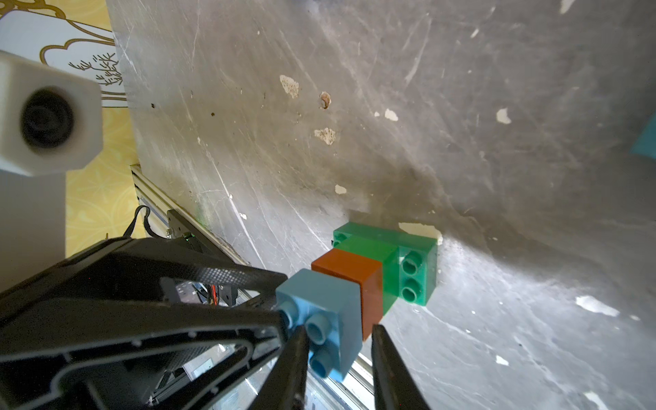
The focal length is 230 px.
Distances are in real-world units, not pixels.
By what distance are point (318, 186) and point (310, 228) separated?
0.037 metres

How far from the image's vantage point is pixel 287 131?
18.6 centimetres

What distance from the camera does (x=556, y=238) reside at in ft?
0.336

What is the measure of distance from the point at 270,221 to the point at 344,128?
12.2 centimetres

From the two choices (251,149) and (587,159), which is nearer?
(587,159)

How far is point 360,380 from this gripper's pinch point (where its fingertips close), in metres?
0.140

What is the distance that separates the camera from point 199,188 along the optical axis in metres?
0.312

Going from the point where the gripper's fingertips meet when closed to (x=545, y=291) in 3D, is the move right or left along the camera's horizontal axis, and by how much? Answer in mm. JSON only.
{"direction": "right", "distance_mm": 99}

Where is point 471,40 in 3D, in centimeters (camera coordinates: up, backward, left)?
(7.0, -10.4, -6.1)

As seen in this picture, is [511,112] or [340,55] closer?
[511,112]

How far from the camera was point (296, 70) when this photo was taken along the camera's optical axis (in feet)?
0.547

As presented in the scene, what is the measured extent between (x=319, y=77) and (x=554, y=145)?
0.432 feet

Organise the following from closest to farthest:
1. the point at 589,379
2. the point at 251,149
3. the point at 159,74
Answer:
the point at 589,379 < the point at 251,149 < the point at 159,74

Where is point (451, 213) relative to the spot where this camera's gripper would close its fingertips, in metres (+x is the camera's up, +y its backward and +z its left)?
(0.047, -0.031, -0.063)

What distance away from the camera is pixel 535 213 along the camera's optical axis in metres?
0.104

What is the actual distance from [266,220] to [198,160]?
140mm

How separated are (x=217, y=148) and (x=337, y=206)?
0.170m

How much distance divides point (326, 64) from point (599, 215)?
0.509 feet

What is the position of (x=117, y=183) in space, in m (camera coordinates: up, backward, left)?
(0.045, -0.499, 0.472)

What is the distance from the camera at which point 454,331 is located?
141 mm

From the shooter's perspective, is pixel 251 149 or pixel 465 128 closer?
pixel 465 128

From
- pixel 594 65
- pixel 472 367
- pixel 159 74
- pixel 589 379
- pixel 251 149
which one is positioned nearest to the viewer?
pixel 594 65

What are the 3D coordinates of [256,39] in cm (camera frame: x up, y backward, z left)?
(12.3, -18.3, 6.3)

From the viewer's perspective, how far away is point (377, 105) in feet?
0.450

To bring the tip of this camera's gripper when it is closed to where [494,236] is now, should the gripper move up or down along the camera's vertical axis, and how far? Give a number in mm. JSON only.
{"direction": "up", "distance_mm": 36}

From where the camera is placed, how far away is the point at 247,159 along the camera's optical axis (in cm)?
22.9

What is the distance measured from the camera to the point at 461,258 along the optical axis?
12.9cm
